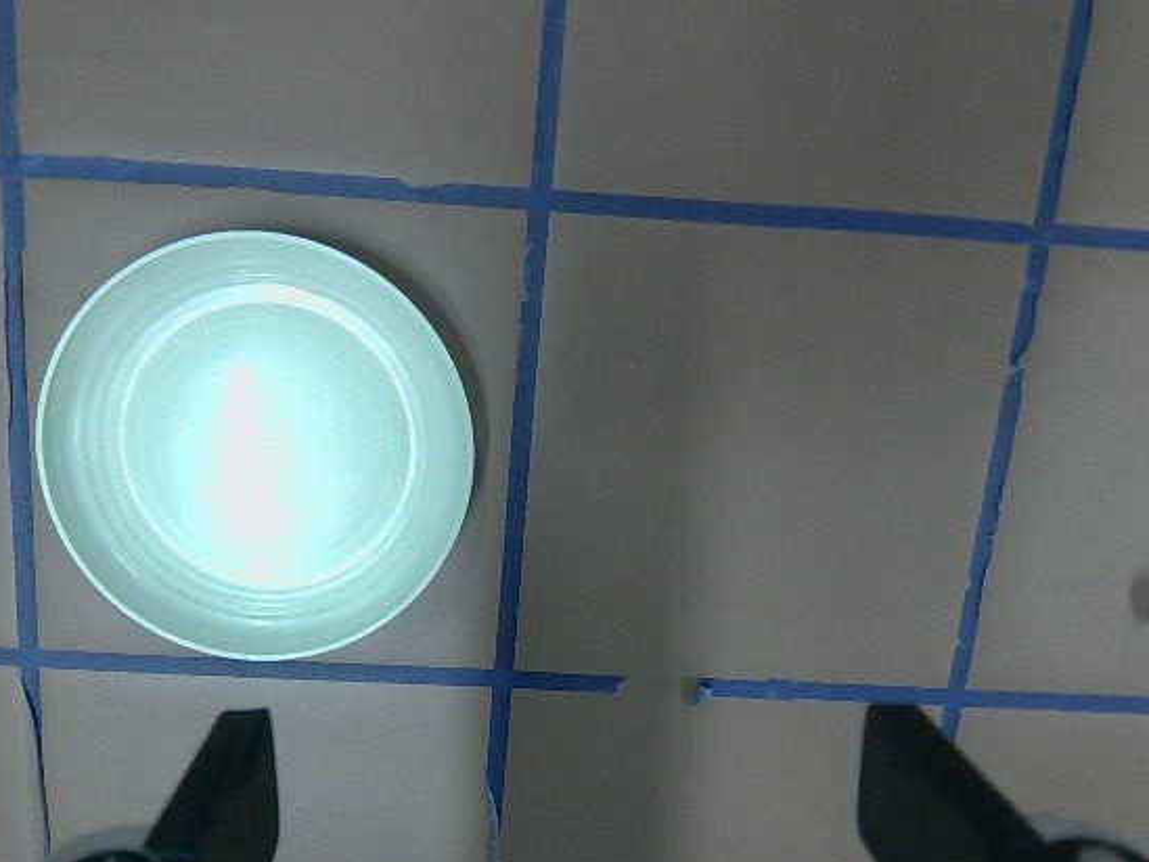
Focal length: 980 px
The plate at pixel (258,438) — how wide is it in reality? Report lengths in inches. Use a full sentence.
The physical width of the plate at pixel (258,438) comes out to 7.8 in.

